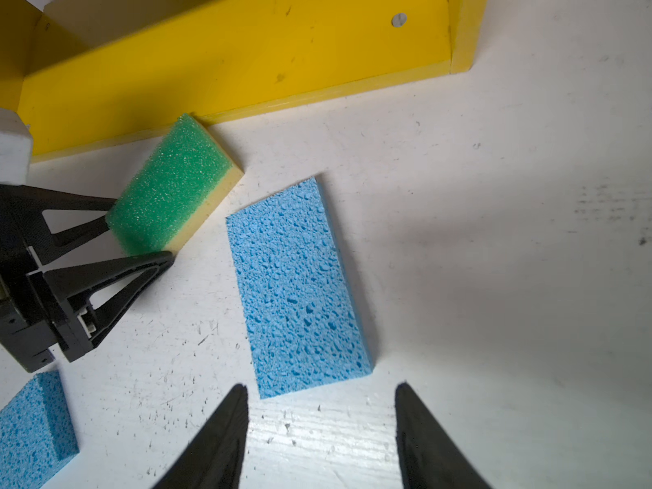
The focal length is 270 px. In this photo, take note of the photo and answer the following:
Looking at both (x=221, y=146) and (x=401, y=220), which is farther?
(x=221, y=146)

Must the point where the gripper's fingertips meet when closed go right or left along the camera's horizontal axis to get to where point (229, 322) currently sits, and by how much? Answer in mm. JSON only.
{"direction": "left", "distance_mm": 70}

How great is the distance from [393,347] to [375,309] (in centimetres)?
2.3

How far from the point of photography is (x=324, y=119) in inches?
7.99

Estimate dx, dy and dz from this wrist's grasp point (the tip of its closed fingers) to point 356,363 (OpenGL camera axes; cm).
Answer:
(2.0, -1.5, -6.4)

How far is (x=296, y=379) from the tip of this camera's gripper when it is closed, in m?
0.081

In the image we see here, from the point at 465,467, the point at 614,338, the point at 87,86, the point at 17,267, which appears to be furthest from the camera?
the point at 87,86

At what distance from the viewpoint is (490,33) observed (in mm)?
172

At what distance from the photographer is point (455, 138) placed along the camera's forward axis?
0.171 meters

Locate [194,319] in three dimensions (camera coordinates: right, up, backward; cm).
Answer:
(-10.4, -5.5, -21.7)

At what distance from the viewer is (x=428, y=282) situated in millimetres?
165

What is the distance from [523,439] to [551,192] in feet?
0.397

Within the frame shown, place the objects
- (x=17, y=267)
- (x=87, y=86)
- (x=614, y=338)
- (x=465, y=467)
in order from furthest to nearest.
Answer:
1. (x=87, y=86)
2. (x=17, y=267)
3. (x=614, y=338)
4. (x=465, y=467)

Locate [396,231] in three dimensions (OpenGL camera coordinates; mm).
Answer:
(45, 8, -175)

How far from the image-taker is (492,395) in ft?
0.484

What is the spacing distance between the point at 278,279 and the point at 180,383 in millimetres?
117

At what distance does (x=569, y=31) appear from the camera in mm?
158

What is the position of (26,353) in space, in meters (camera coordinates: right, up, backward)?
(-0.185, -0.063, -0.168)

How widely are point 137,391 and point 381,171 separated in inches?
9.98

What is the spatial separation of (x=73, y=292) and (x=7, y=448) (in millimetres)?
214

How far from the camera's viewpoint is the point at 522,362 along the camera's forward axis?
14.5 centimetres

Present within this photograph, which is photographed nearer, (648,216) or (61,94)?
(648,216)

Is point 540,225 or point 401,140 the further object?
point 401,140

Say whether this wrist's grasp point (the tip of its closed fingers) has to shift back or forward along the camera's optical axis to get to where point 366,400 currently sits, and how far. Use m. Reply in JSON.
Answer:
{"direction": "forward", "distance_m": 0.073}

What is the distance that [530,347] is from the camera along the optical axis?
14.5 centimetres

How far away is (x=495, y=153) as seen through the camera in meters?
0.162

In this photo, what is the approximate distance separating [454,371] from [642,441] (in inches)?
3.10
